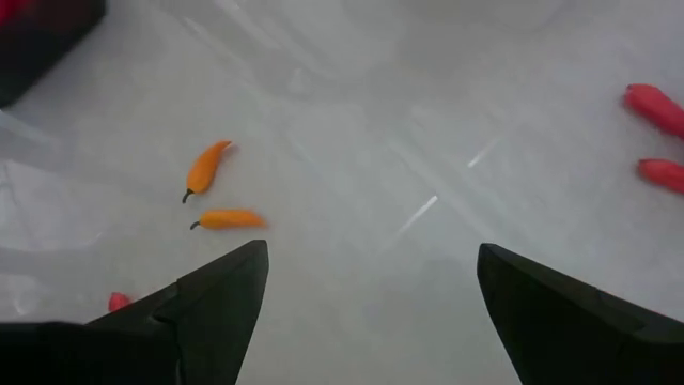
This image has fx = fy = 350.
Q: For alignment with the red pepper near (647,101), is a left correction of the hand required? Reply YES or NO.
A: NO
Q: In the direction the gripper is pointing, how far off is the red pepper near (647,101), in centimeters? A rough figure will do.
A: 13
